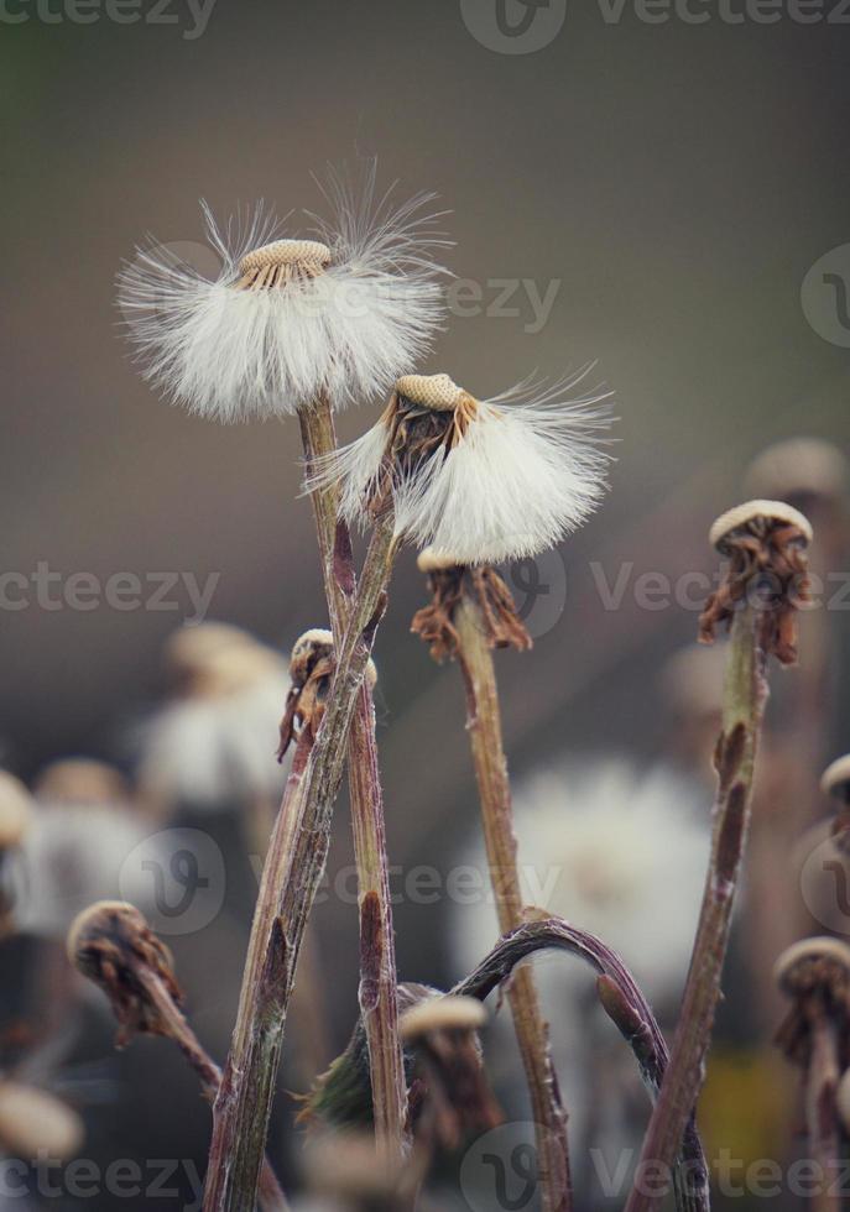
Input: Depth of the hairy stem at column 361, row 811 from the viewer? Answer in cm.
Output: 19.7 cm
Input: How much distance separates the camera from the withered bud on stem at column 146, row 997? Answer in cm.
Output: 21.4 cm
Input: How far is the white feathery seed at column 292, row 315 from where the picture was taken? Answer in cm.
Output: 19.8 cm
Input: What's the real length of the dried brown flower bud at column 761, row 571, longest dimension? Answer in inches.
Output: 0.6 in
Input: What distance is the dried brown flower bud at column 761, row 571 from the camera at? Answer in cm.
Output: 18.5 cm
